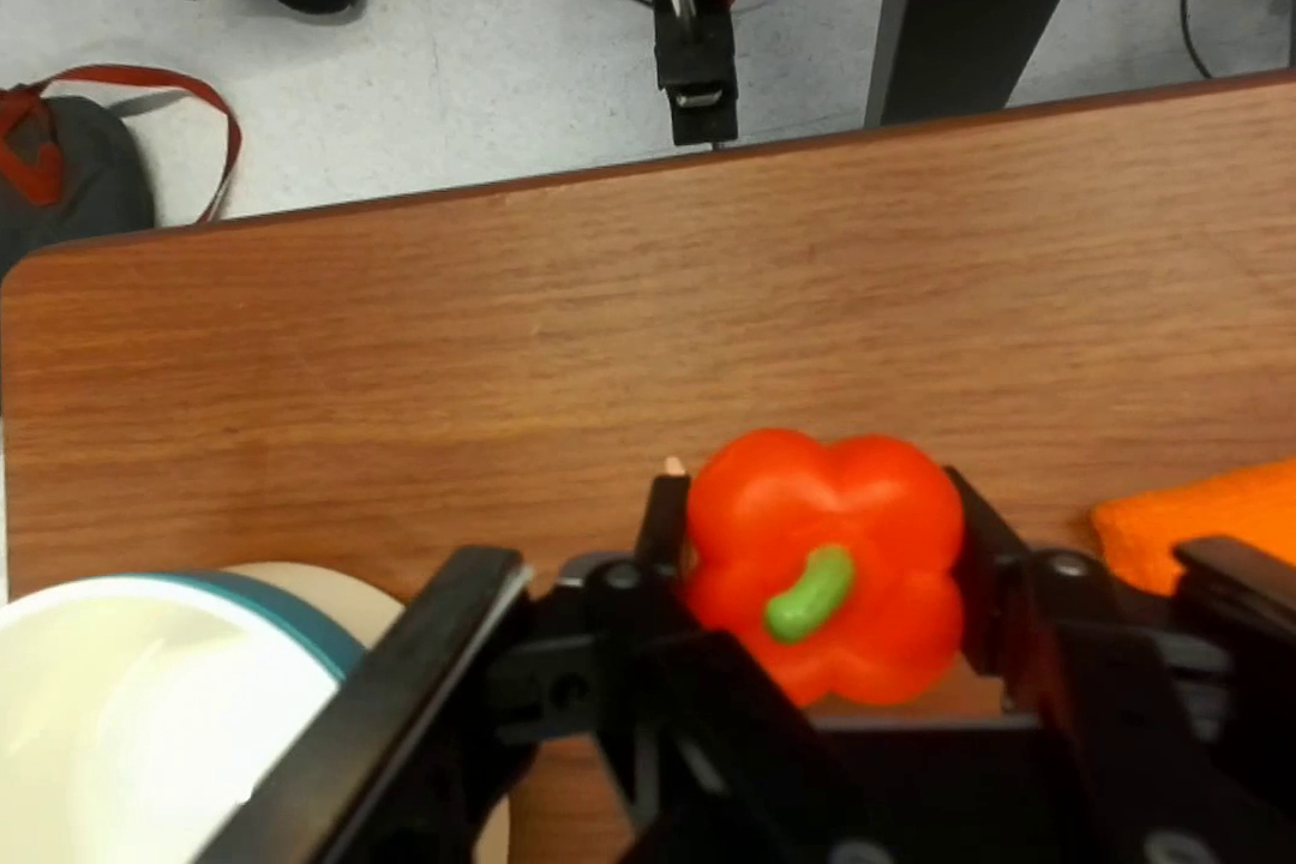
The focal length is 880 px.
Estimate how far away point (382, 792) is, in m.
0.076
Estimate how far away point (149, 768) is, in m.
0.211
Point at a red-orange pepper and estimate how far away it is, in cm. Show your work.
Pixel: (822, 523)
Edges: (694, 567), (952, 567)
Span in pixels = 952 - 694 = 258 px
Physical span ≈ 3.9 cm
Distance = focal length * physical span / span in pixels = 880 * 3.9 / 258 = 13.3 cm
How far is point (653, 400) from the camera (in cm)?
20.6
